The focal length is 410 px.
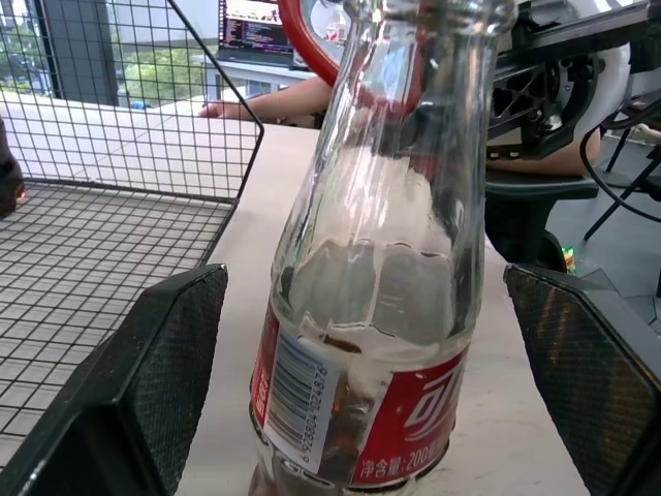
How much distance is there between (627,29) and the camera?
0.13 metres

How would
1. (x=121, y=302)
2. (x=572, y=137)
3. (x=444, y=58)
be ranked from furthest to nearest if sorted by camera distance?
(x=121, y=302) → (x=572, y=137) → (x=444, y=58)

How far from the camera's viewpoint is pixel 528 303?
89 millimetres

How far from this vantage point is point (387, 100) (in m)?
0.08

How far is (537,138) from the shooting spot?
0.17 metres

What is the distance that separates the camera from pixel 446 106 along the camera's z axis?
80 millimetres

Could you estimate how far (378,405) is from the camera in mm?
91

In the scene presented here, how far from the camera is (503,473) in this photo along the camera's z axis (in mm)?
163

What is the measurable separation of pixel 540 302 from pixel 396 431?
0.04 meters

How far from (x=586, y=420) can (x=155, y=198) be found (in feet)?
1.14

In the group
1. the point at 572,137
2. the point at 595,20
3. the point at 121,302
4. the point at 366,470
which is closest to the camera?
the point at 366,470

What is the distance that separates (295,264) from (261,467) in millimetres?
67

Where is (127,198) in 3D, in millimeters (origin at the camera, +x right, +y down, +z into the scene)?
(-171, -43, 343)

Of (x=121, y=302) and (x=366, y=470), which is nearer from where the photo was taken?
(x=366, y=470)

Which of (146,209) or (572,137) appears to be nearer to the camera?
(572,137)

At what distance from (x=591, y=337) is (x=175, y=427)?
0.07 m

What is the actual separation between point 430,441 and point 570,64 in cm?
14.1

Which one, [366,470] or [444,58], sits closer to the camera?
[444,58]

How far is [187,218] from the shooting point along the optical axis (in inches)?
12.77

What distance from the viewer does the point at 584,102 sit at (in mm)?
157

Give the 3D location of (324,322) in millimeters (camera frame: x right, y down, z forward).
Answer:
(-1, 16, 90)

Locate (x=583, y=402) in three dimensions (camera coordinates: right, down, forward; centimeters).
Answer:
(4.3, 2.6, 6.8)
